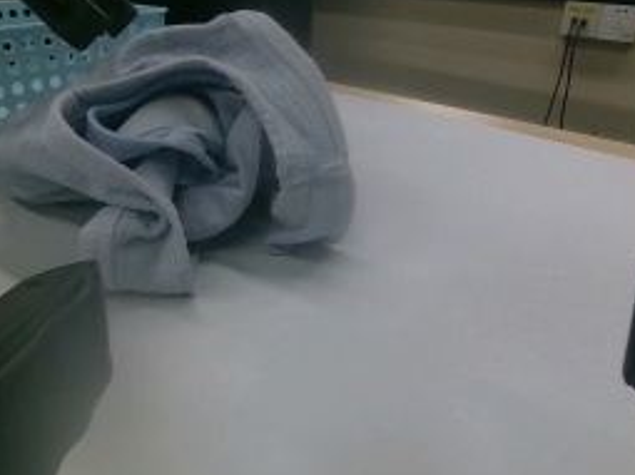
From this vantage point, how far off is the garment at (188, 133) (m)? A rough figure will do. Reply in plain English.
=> Estimated at 0.25m.
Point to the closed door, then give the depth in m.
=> This image doesn't seem to have a closed door in it.
